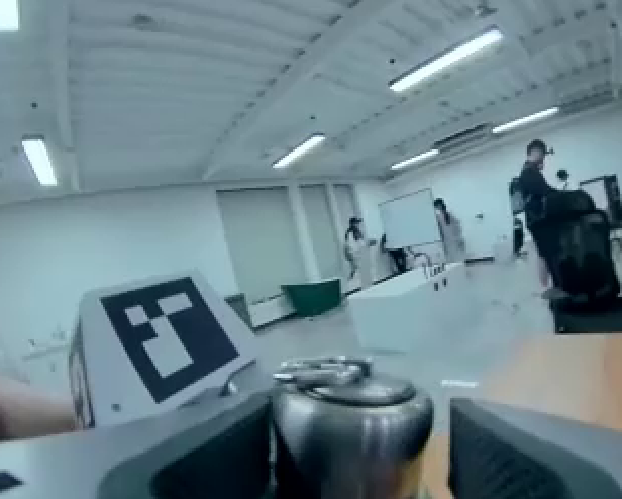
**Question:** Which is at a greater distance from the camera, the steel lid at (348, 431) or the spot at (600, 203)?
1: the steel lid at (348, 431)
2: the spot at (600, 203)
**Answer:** 2

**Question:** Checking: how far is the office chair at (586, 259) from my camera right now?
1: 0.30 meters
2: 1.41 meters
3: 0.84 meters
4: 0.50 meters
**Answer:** 2

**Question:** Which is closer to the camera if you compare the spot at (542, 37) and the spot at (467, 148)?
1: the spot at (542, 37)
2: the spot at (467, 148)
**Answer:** 1

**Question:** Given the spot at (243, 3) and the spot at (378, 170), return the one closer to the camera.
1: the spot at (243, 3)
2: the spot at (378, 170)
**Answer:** 1

